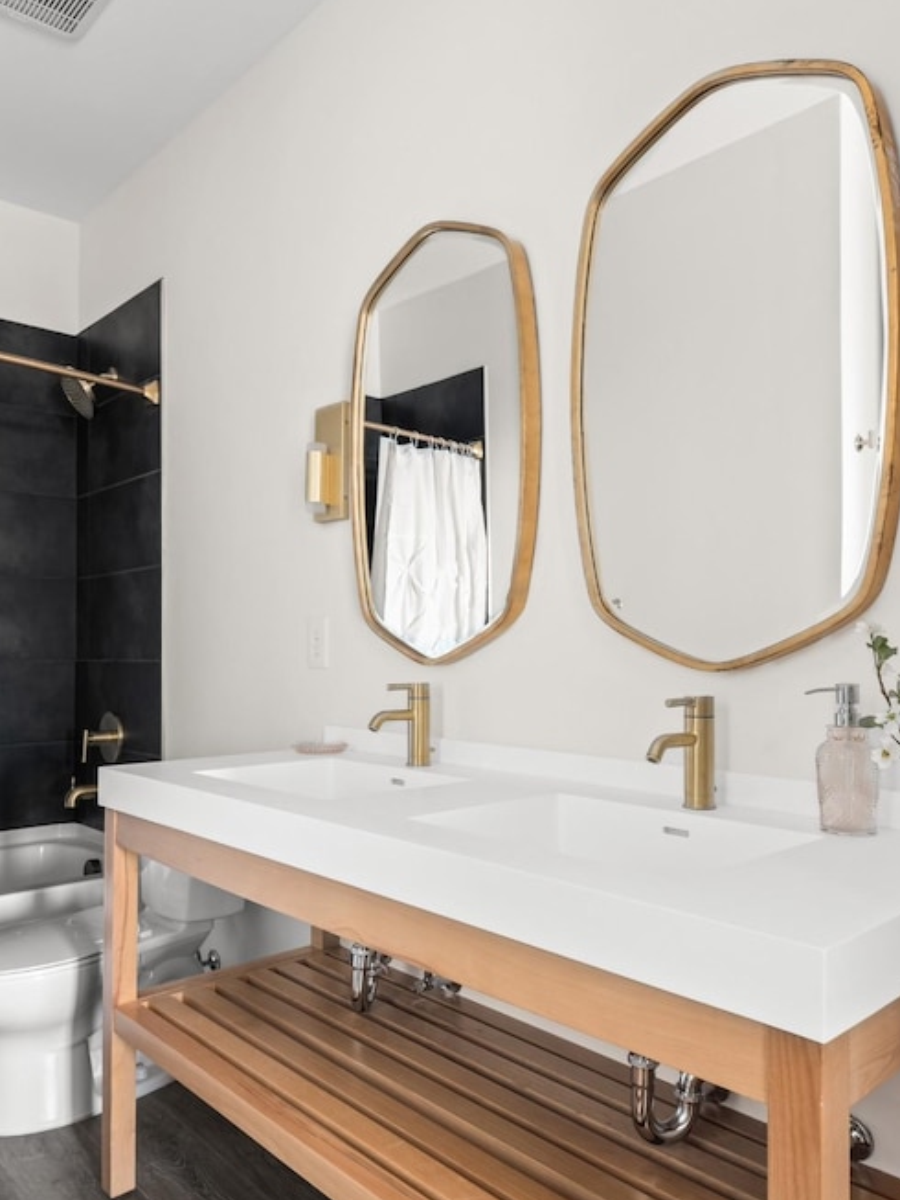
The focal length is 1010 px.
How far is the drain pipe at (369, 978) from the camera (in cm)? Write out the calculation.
Edge pixels: (362, 946), (362, 1012)
Physical size ≈ 11.5 cm
Size in pixels = 1012 − 946 = 66 px
Distance from the camera = focal length × physical size ÷ size in pixels = 1010 × 11.5 ÷ 66 = 176.0 cm
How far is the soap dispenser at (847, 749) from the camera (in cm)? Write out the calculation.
Edge pixels: (838, 683), (852, 835)
Physical size ≈ 17.8 cm
Size in pixels = √((852 − 838)² + (835 − 683)²) = 153 px
Distance from the camera = focal length × physical size ÷ size in pixels = 1010 × 17.8 ÷ 153 = 117.5 cm
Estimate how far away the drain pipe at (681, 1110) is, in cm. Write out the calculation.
Edge pixels: (651, 1060), (651, 1144)
Physical size ≈ 10.8 cm
Size in pixels = 1144 − 1060 = 84 px
Distance from the camera = focal length × physical size ÷ size in pixels = 1010 × 10.8 ÷ 84 = 129.9 cm
